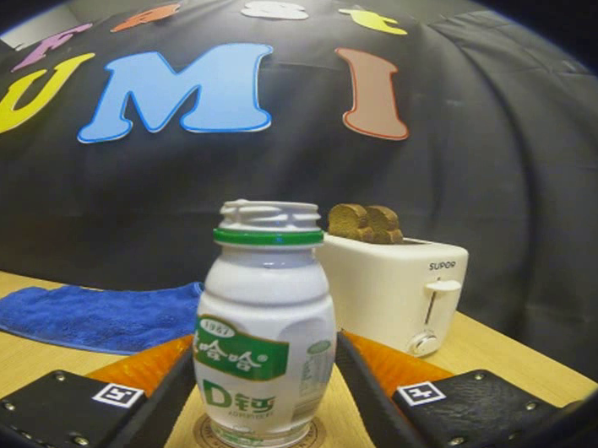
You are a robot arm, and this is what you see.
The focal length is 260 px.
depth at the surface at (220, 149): 40.4 centimeters
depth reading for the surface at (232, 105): 39.6 centimeters
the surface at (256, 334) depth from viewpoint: 7.8 centimeters
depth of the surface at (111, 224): 37.3 centimeters
